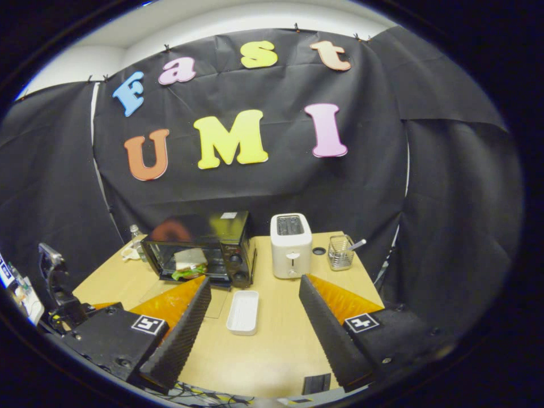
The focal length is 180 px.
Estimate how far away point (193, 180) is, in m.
0.903
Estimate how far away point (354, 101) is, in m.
0.607
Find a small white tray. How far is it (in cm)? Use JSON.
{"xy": [243, 307], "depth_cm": 42.8}
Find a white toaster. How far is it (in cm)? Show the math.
Position in the image: (292, 239)
Edge pixels: (271, 247), (311, 244)
Apparent size = √((311 − 271)² + (247 − 244)²) = 40 px
True size ≈ 10.8 cm
Depth = focal length × true size / apparent size = 180 × 10.8 / 40 = 48.6 cm
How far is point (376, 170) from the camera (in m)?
0.698
